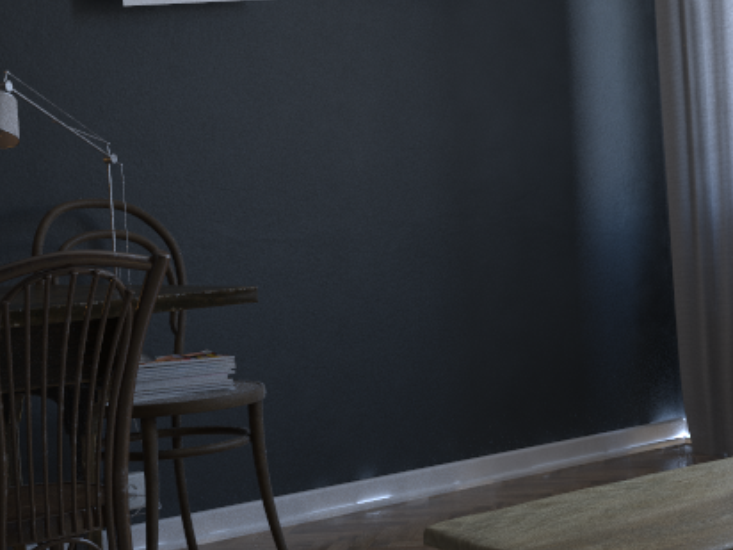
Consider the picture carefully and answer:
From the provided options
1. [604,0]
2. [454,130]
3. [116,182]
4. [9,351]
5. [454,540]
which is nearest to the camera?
[454,540]

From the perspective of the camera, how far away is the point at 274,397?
174 inches

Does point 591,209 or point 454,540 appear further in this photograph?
point 591,209

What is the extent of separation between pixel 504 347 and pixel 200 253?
107 cm

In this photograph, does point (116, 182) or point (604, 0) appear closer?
point (116, 182)

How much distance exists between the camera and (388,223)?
15.2 ft

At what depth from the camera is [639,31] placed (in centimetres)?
517

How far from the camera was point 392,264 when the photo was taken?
4.63m

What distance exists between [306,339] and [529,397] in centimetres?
83

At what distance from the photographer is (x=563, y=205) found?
16.4ft

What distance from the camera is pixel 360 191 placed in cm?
457

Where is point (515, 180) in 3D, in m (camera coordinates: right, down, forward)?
(0.46, -0.29, 4.88)

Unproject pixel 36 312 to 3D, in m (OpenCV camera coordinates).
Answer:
(-0.54, 0.06, 2.73)

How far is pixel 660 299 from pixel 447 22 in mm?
1227

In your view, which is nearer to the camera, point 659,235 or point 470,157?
point 470,157

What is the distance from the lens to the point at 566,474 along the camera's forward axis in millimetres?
4825

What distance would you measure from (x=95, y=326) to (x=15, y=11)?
1.28 meters

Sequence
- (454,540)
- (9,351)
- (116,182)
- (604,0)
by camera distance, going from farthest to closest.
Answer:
(604,0), (116,182), (9,351), (454,540)

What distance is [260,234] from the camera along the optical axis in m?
4.39

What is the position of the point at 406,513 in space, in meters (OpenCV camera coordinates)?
(0.11, 0.66, 4.43)

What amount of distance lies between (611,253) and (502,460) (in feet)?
2.59

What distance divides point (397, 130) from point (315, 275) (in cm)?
50

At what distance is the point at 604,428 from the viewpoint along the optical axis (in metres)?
5.09
